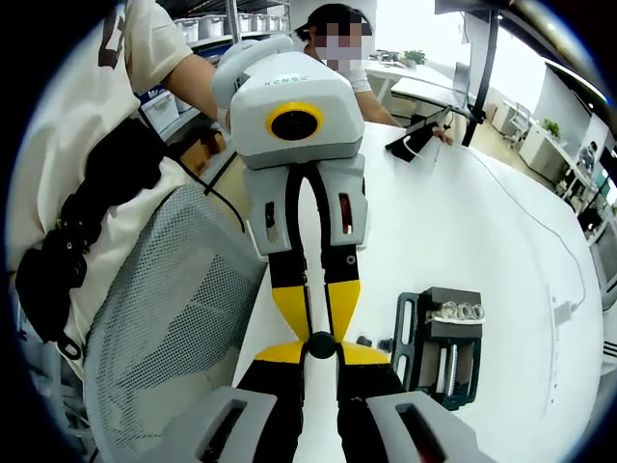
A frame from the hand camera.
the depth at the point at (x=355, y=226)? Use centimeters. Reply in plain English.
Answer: Maybe 12.6 centimetres.
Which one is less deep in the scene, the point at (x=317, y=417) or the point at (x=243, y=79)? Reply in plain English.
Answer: The point at (x=243, y=79) is nearer the lens.
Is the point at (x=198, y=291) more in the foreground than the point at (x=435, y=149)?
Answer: Yes
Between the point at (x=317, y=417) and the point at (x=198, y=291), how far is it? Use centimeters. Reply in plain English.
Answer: Roughly 20.7 centimetres in a straight line.
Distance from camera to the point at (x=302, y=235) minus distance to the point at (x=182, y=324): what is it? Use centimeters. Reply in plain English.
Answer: The point at (x=302, y=235) sits 11.4 centimetres further back.
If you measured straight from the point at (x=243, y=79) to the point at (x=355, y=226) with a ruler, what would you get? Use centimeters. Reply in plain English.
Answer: roughly 11.1 centimetres
